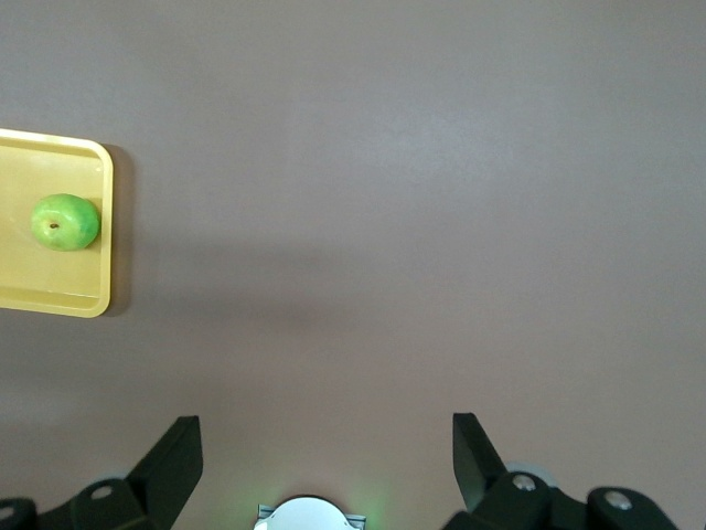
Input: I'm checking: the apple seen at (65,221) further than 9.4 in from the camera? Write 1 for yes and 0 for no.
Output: 1
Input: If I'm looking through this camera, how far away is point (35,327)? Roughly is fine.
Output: about 27 in
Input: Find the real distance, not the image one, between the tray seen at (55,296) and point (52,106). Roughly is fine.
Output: about 11 in
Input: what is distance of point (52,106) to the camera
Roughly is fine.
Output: about 24 in
